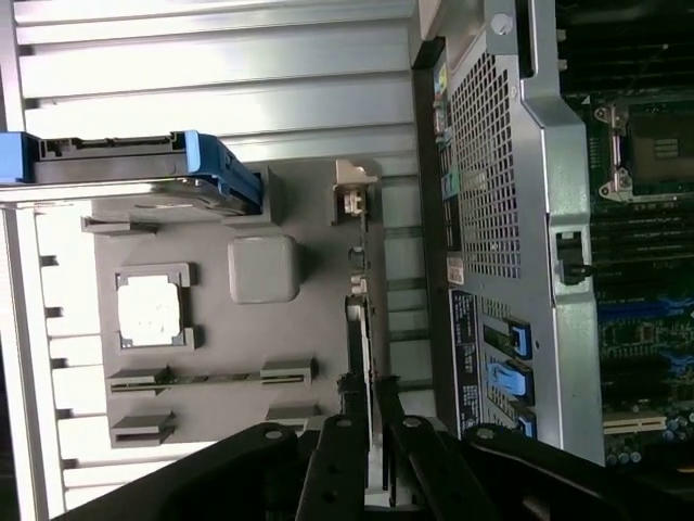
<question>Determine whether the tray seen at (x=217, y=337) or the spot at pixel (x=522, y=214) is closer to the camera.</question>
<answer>the spot at pixel (x=522, y=214)</answer>
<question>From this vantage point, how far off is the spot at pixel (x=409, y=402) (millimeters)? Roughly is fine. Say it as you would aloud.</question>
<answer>three hundred twenty-five millimetres</answer>
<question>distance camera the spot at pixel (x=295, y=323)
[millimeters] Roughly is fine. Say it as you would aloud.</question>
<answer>three hundred eighteen millimetres</answer>
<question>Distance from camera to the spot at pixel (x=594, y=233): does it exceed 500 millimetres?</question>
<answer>no</answer>
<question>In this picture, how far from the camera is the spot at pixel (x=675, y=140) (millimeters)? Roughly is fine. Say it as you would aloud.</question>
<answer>three hundred three millimetres</answer>
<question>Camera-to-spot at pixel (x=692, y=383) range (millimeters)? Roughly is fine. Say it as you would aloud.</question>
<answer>three hundred eleven millimetres</answer>
